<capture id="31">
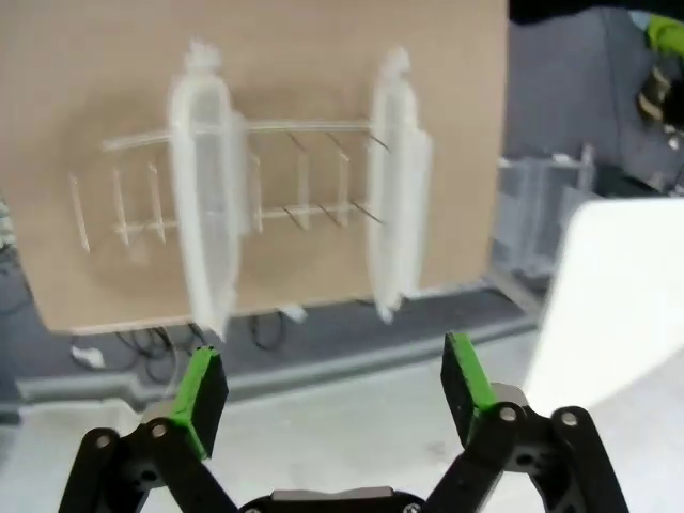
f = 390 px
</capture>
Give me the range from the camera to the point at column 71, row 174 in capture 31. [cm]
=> Approx. 32 cm.
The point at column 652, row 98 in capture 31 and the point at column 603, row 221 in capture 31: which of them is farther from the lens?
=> The point at column 652, row 98 in capture 31.
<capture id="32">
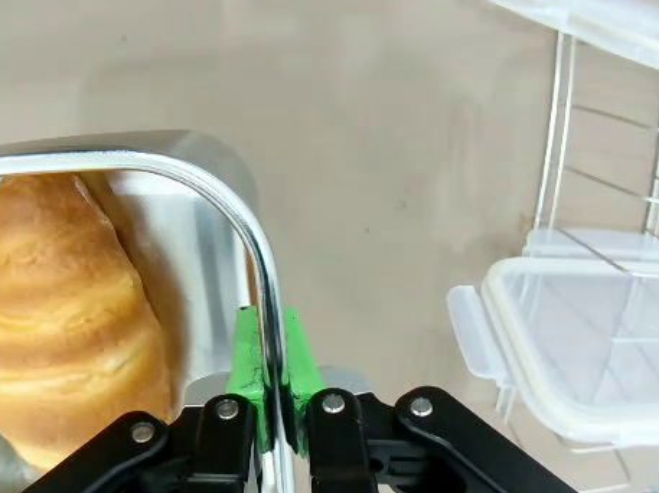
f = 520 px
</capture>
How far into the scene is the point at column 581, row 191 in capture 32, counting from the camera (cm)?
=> Approx. 32 cm.
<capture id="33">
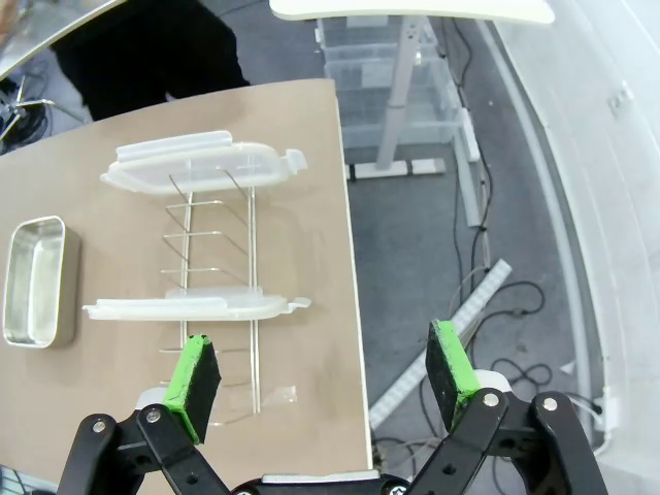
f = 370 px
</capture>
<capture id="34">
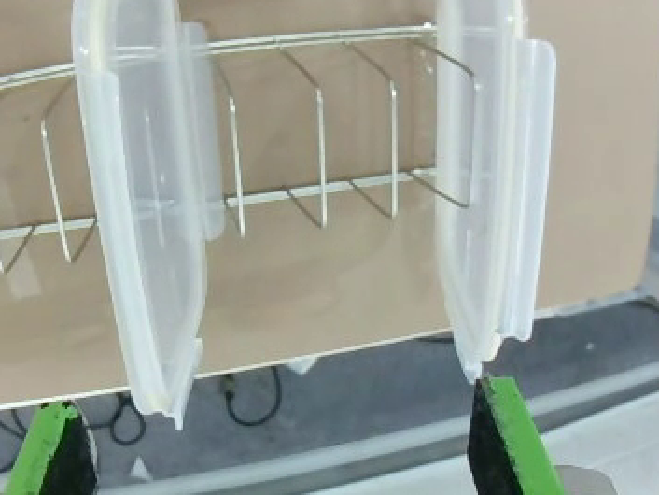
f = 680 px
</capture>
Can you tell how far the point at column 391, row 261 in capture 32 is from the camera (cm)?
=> Approx. 33 cm.
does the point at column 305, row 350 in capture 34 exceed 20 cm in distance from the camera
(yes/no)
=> Yes.
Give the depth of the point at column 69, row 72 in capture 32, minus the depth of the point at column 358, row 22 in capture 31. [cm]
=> -6 cm.
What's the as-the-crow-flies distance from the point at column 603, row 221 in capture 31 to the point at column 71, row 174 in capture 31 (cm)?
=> Approx. 79 cm.
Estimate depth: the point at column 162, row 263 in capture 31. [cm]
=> Approx. 40 cm.
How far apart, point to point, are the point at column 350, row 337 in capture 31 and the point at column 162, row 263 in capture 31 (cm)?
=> Approx. 136 cm.
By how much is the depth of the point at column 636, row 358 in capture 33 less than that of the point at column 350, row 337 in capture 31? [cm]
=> 77 cm.
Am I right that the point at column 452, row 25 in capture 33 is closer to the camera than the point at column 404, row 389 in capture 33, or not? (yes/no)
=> No.
